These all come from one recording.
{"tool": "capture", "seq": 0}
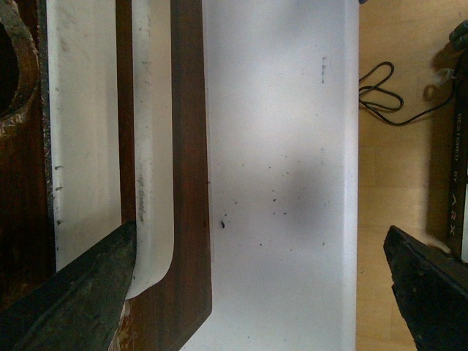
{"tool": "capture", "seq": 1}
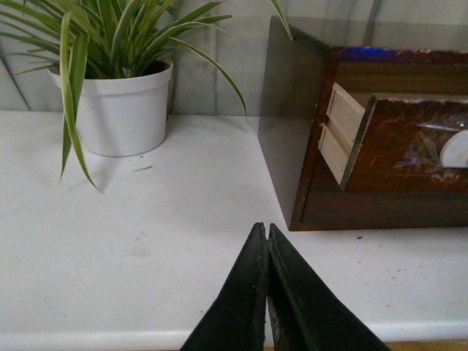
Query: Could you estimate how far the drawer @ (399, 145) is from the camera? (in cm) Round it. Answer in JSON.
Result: {"value_cm": 19}
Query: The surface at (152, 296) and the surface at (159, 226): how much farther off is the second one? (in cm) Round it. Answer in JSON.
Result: {"value_cm": 8}
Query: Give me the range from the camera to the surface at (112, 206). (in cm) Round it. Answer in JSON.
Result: {"value_cm": 35}
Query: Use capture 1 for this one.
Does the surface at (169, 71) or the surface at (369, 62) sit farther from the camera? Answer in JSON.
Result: {"value": "surface at (169, 71)"}
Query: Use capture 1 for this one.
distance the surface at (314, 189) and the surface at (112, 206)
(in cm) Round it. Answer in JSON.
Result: {"value_cm": 24}
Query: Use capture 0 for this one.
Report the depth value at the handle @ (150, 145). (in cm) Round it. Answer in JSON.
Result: {"value_cm": 9}
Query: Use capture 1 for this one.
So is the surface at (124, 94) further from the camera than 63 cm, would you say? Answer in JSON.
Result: {"value": false}
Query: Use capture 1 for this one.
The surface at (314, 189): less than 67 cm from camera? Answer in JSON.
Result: {"value": true}
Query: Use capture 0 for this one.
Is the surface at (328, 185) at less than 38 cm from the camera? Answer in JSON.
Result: {"value": true}
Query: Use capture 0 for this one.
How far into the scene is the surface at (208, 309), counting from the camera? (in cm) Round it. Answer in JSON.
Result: {"value_cm": 22}
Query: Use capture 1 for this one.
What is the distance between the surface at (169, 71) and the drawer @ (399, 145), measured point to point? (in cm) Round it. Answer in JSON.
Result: {"value_cm": 33}
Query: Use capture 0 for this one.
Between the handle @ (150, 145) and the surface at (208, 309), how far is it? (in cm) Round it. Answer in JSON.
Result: {"value_cm": 17}
